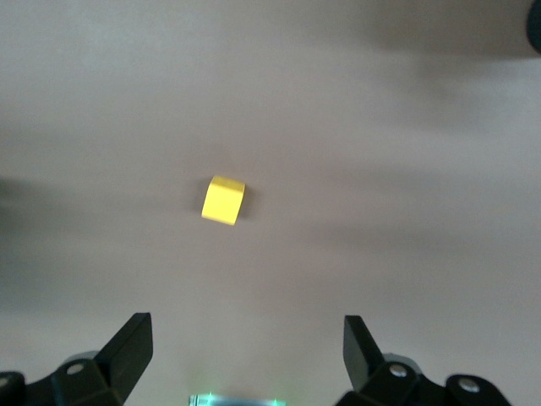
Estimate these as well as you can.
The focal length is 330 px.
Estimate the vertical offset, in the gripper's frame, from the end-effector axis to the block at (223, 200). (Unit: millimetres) Up: 30 mm.
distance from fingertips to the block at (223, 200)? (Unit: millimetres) 311 mm.
